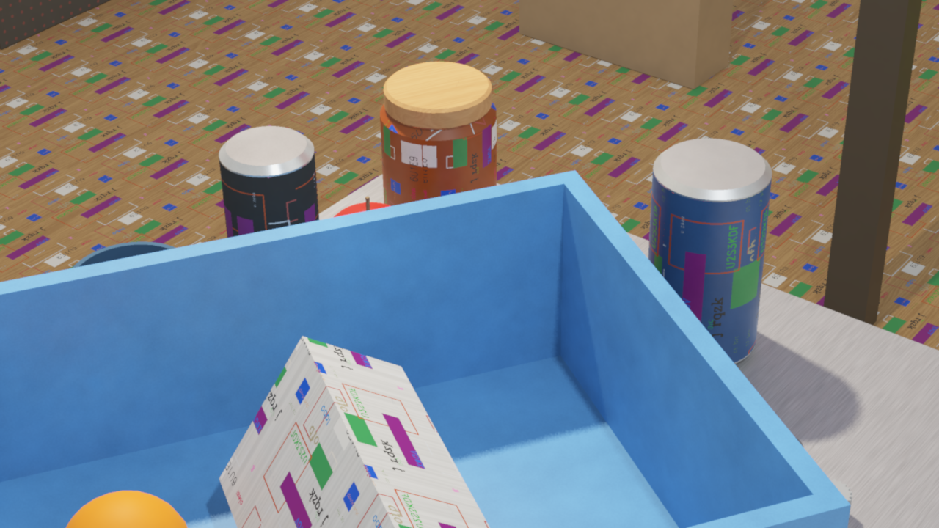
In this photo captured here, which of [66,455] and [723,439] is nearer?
[723,439]

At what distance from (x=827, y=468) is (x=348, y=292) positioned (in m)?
0.275

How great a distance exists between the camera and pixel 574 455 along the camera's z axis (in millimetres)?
944

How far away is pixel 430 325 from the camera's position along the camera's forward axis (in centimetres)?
97.7

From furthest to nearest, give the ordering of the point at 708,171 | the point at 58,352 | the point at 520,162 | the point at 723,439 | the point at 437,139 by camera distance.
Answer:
the point at 520,162, the point at 437,139, the point at 708,171, the point at 58,352, the point at 723,439

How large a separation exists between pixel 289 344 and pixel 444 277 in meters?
0.093

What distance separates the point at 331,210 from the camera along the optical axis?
116.7 centimetres

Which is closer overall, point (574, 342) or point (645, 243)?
point (574, 342)

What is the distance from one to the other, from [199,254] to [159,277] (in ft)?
0.078

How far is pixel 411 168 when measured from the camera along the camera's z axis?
1110mm

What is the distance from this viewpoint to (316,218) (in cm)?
98.8

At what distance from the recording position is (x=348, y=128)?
3136mm

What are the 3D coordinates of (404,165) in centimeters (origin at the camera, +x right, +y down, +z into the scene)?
(-4.1, -6.3, 111.1)

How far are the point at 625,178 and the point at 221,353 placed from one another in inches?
82.14

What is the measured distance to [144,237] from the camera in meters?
2.835

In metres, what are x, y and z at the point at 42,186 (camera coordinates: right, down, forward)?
(-0.729, -0.132, 2.977)

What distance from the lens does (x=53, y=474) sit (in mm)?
937
